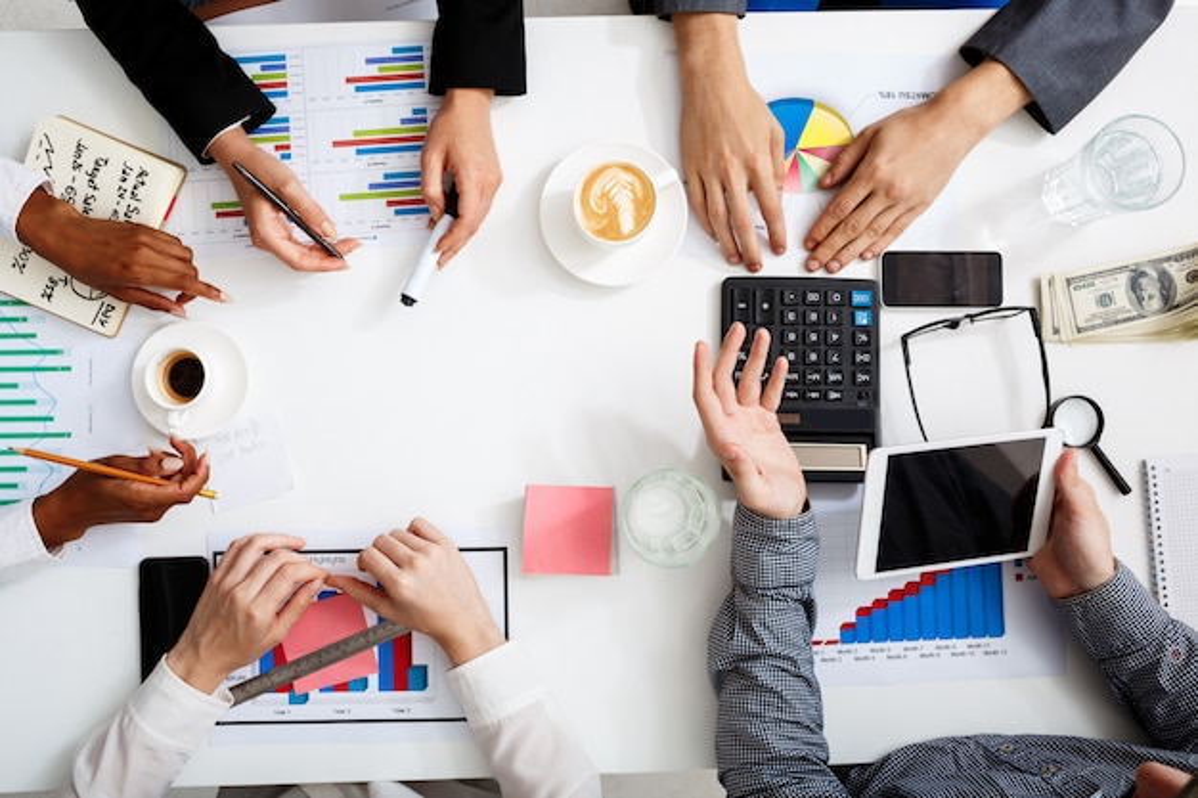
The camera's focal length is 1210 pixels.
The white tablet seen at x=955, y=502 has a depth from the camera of one hundred seventeen centimetres.
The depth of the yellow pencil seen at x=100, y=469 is one hundred fifteen centimetres.
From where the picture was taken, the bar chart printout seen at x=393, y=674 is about one hundred twenty-two centimetres away.
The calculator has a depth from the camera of one hundred twenty-one centimetres.
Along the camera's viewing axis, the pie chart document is one hundred twenty-four centimetres out.
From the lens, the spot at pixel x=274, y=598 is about one hundred eighteen centimetres away.
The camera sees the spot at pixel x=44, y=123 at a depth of one hundred twenty-three centimetres.
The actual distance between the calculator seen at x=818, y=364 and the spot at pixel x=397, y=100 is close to fifty centimetres.
